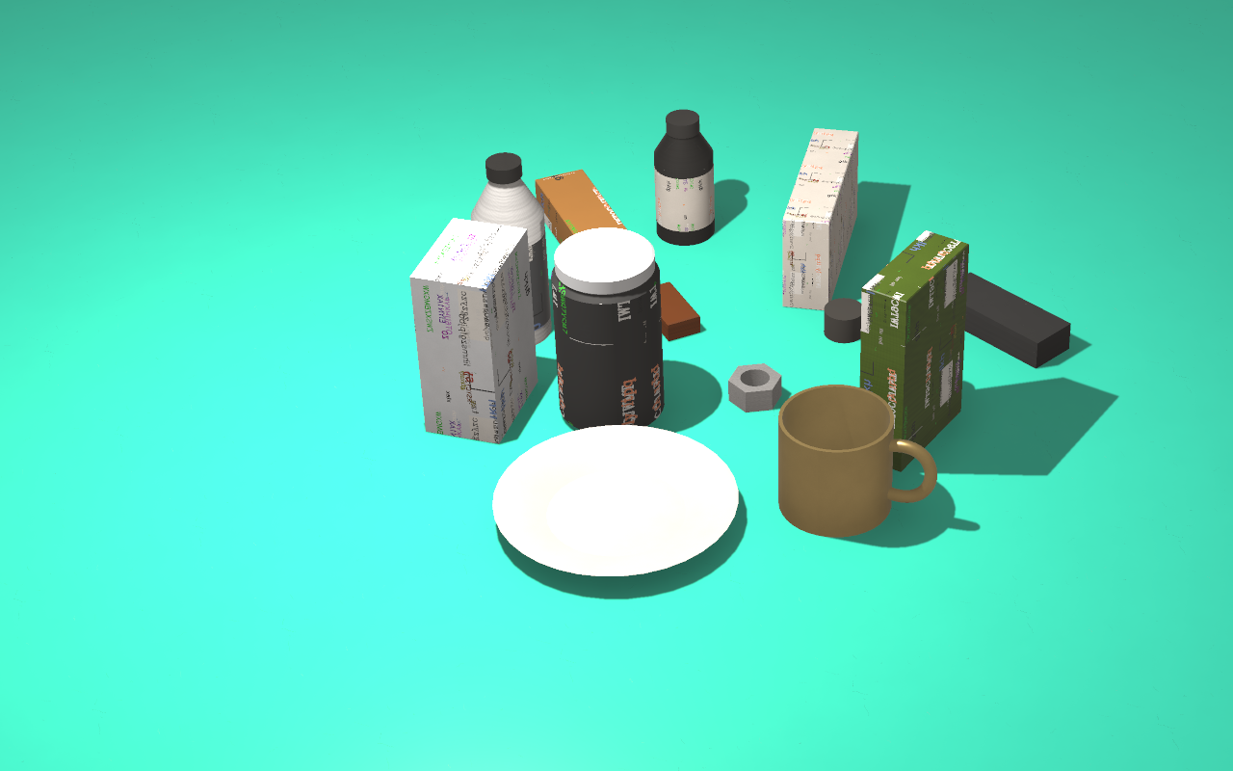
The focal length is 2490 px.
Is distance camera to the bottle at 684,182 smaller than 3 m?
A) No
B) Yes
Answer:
B)
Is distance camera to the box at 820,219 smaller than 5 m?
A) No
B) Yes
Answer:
B)
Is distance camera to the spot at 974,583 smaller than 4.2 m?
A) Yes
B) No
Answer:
A)
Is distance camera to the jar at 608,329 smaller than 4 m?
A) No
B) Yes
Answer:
B)
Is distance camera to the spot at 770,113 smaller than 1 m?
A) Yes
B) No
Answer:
B)
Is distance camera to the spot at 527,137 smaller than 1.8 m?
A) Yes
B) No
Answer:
B)
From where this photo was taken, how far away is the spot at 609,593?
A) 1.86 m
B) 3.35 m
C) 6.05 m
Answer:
A)
